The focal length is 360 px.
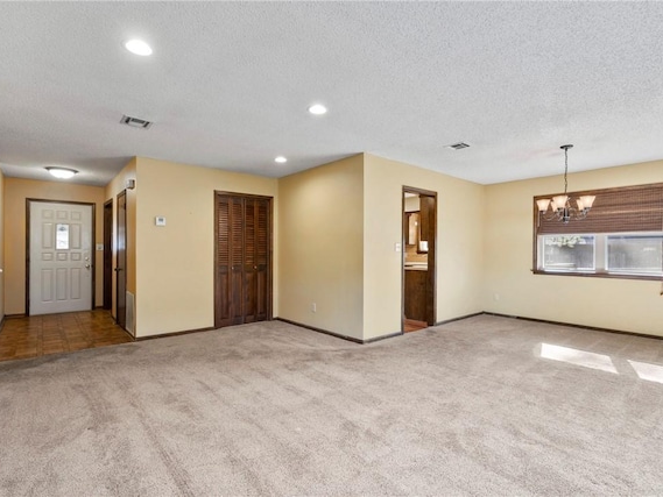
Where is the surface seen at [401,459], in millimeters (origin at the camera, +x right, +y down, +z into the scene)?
(405, 1235, 2142)

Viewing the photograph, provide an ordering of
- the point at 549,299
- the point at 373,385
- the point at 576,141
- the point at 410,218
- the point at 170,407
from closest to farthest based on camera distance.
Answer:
the point at 170,407 < the point at 373,385 < the point at 576,141 < the point at 549,299 < the point at 410,218

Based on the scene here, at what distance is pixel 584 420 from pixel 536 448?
2.23 feet

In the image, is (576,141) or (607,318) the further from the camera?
(607,318)

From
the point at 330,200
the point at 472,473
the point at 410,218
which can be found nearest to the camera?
the point at 472,473

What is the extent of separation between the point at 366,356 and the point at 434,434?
1.76m

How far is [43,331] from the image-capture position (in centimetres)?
512

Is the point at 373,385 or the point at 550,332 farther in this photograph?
the point at 550,332

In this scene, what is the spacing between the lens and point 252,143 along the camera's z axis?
13.9 feet

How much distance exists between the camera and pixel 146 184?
4.83 m

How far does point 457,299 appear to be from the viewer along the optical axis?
6.47 meters

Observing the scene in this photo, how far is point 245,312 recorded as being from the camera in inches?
234

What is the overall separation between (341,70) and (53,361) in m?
4.11

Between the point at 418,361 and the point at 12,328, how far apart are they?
588cm

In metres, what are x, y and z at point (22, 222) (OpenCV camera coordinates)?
(-5.51, -0.46, 6.21)

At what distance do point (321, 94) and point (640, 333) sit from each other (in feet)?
18.7

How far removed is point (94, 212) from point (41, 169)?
1530mm

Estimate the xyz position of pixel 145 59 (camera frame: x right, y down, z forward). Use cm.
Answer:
(-123, -124, 234)

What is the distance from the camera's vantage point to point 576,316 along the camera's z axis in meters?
5.97

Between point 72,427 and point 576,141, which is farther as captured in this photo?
point 576,141

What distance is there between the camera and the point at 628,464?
2159 millimetres

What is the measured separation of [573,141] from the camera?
4.27 m

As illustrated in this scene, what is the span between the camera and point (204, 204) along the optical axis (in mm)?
5445
